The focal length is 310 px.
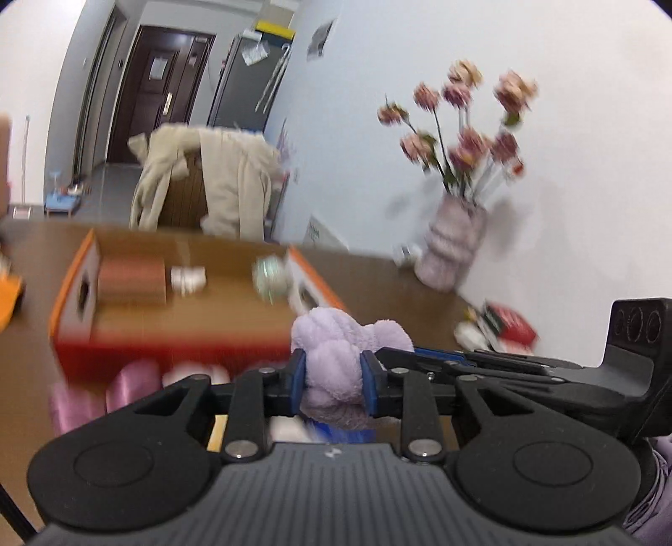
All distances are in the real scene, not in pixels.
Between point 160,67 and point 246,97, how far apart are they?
2108 mm

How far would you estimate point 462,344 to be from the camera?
54.5 centimetres

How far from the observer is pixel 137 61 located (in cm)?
286.1

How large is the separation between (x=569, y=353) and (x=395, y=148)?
2.956ft

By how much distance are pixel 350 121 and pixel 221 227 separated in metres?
0.81

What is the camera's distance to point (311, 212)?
1.66 metres

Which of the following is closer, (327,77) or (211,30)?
(327,77)

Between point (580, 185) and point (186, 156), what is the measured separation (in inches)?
46.53

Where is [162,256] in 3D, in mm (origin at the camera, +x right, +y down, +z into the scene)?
(-257, -35, 414)

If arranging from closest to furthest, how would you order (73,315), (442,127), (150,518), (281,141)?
1. (150,518)
2. (73,315)
3. (442,127)
4. (281,141)

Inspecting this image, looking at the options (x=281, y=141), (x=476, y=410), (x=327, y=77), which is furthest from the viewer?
(x=281, y=141)

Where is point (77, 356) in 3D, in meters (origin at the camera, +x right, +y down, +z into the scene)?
(-0.229, 0.067, 0.201)

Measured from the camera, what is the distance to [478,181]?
0.67m

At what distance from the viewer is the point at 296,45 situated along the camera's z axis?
7.343 ft

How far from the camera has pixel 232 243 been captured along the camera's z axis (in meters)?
0.46

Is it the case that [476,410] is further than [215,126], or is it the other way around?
[215,126]

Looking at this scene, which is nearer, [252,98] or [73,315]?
[73,315]

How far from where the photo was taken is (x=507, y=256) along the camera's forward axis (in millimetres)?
688

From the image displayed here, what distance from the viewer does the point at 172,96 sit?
3403mm

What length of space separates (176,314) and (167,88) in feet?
14.87

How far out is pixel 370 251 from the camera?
118.2 centimetres

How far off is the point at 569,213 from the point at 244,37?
293.6 cm

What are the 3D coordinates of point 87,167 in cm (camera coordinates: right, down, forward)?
(-304.2, -138.4, 275.5)
